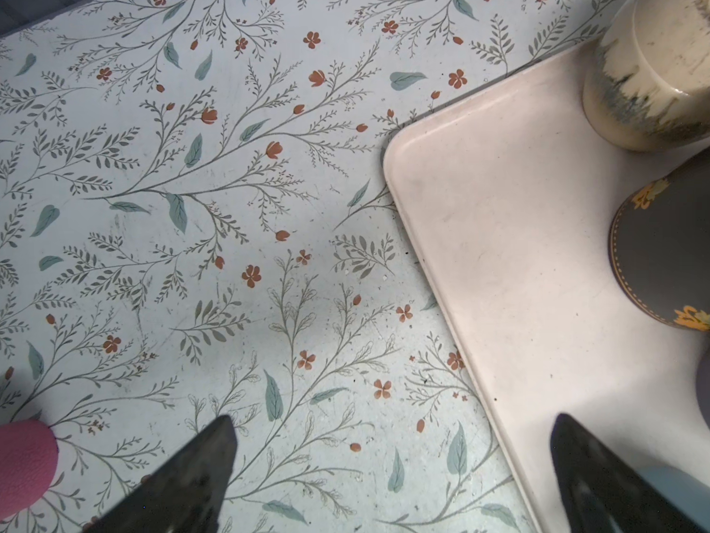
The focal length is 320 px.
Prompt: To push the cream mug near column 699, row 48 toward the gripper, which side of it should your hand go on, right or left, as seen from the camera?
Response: right

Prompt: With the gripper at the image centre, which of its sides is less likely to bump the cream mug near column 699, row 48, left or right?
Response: left

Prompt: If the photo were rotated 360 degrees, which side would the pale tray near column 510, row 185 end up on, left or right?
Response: right

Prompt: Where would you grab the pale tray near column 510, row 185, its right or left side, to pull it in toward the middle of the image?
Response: left

